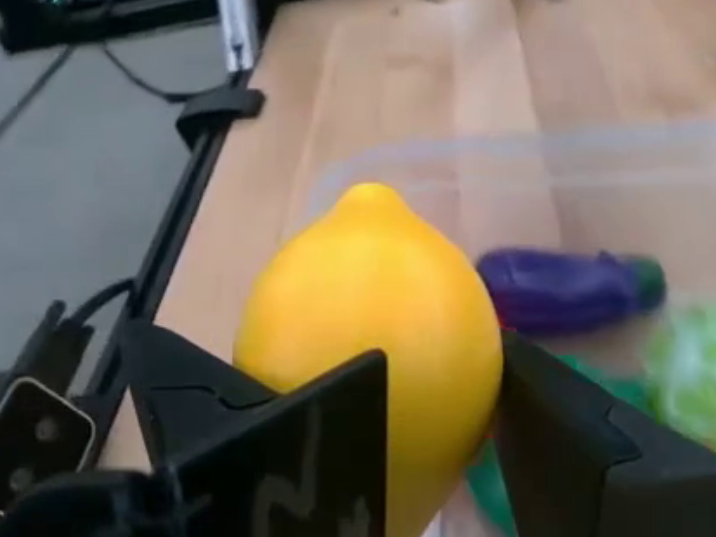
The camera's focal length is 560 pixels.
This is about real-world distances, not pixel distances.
The estimated distance from the point at (172, 142) to the point at (519, 406) is three hundred seventy-six millimetres.
Out of the point at (384, 416) and the point at (491, 101), closest to the camera is the point at (384, 416).
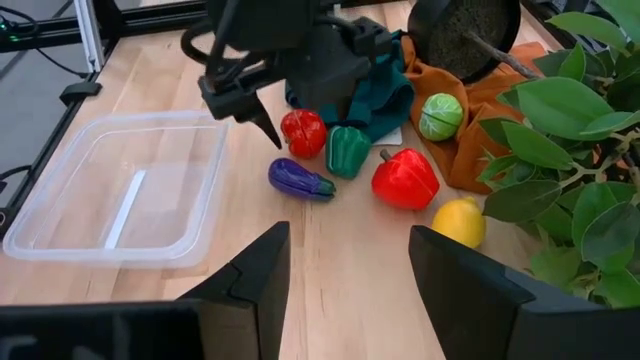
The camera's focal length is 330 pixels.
The estimated distance from the point at (253, 127) to the point at (344, 165) is one hundred fifty-one millimetres.
Out of the point at (209, 35) and the point at (232, 164), closest to the camera is the point at (232, 164).
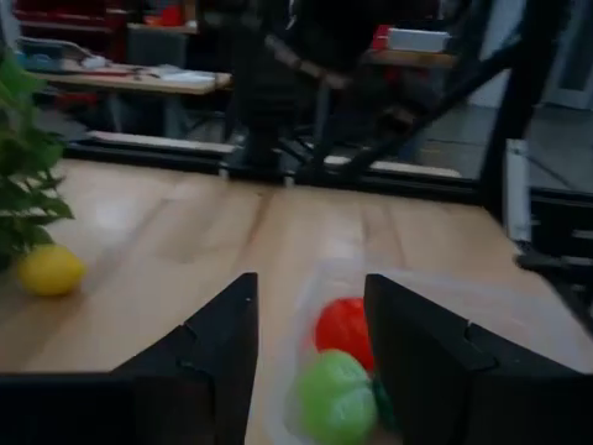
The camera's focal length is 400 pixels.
The estimated distance from the point at (109, 183) to the point at (393, 202) is four hundred thirty-four millimetres.
Out of the point at (557, 167) and the point at (475, 187), closest to the camera is the point at (475, 187).
